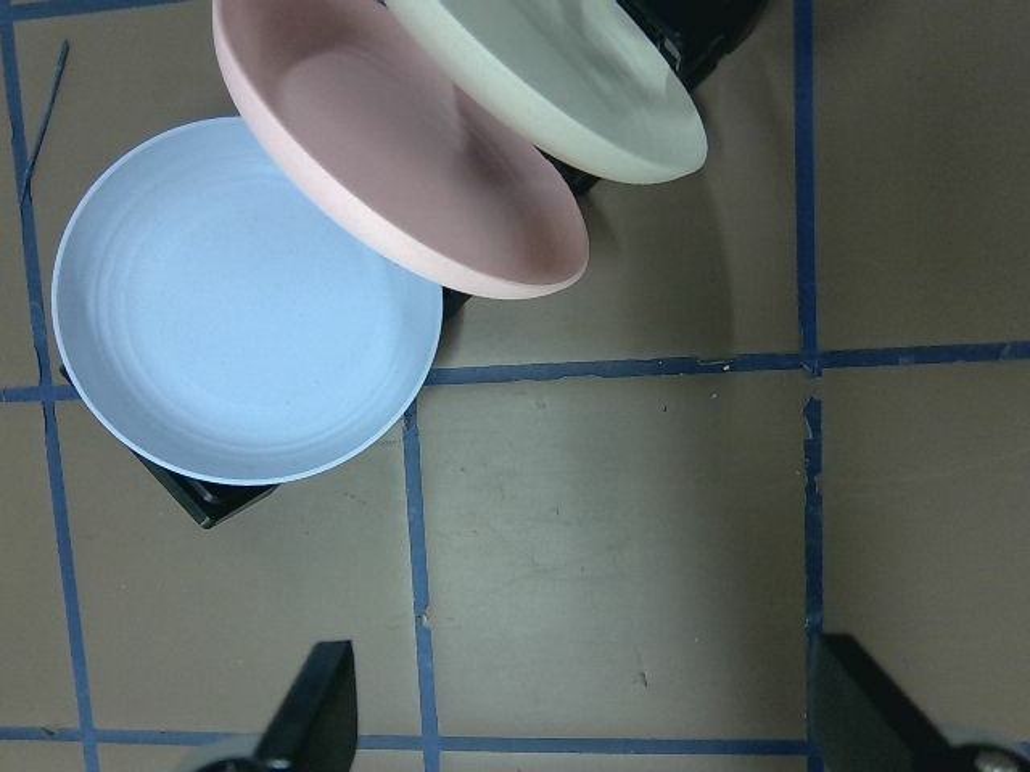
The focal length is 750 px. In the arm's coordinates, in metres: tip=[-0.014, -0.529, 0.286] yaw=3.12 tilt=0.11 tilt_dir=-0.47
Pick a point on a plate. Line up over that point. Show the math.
Plate: at (245, 344)
Going straight down, the gripper lands at: (593, 452)
Gap right in the image: about -0.206 m
Gap up in the image: about 0.069 m
Image right, in the arm's axes = (cos(yaw), sin(yaw)) = (cos(3.12), sin(3.12)) = (-1.000, 0.022)
Image up, in the arm's axes = (-sin(yaw), cos(yaw)) = (-0.022, -1.000)
Move = gap right * image right + gap up * image up = -0.206 * (-1.000, 0.022) + 0.069 * (-0.022, -1.000) = (0.204, -0.074) m
Goal = tip + move = (-0.014, -0.529) + (0.204, -0.074) = (0.190, -0.603) m
Length of the move = sqrt(0.204^2 + (-0.074)^2) = 0.217 m
Lined up already (within 0.02 m)? 0.217 >= 0.02, so no
